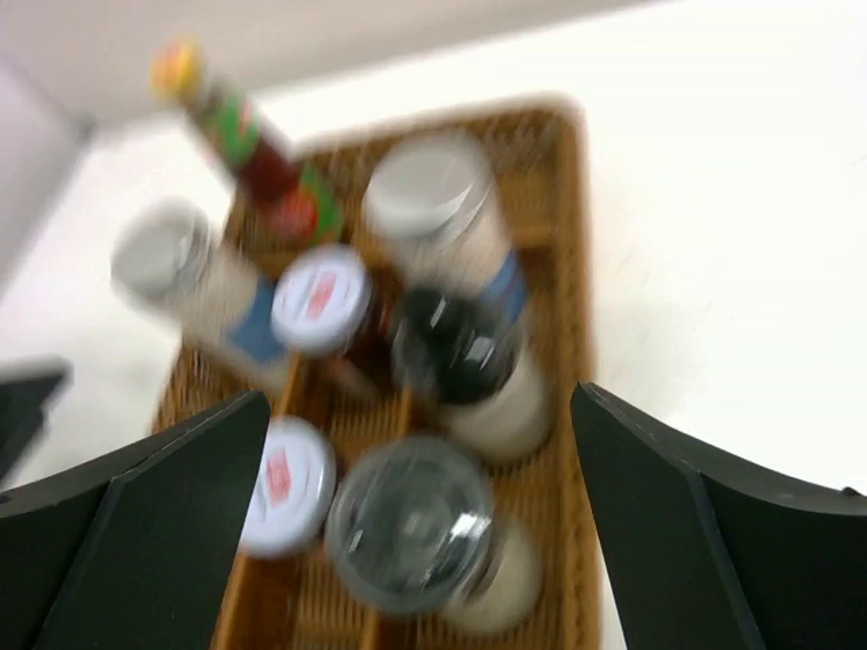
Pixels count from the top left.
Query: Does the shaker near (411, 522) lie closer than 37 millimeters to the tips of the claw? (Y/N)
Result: N
